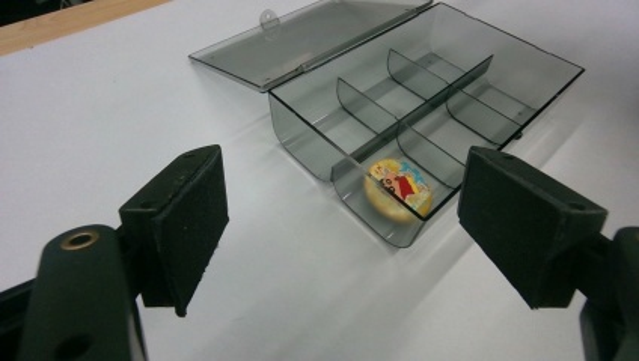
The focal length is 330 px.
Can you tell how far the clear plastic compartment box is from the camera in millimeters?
About 237 mm.

